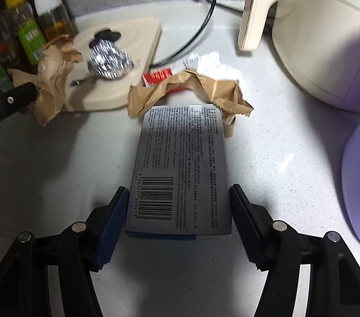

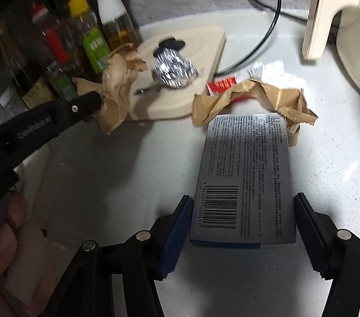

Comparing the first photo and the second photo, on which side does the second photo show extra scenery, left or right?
left
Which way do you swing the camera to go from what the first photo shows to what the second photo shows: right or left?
left
